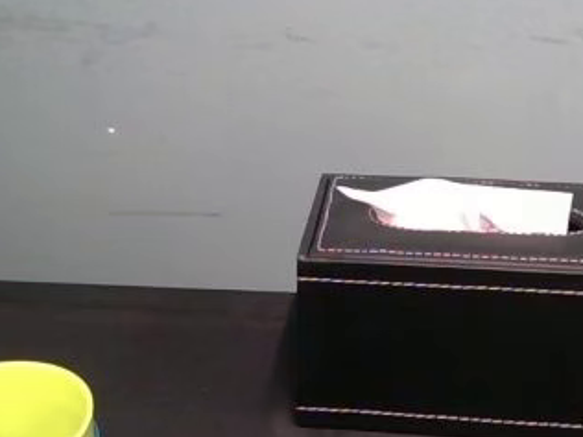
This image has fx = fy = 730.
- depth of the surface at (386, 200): 39 centimeters.
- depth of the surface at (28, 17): 73 centimeters.
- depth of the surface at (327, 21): 69 centimeters.
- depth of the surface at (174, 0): 70 centimeters.
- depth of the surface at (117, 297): 50 centimeters.
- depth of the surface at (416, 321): 34 centimeters.
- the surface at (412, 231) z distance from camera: 36 centimeters.
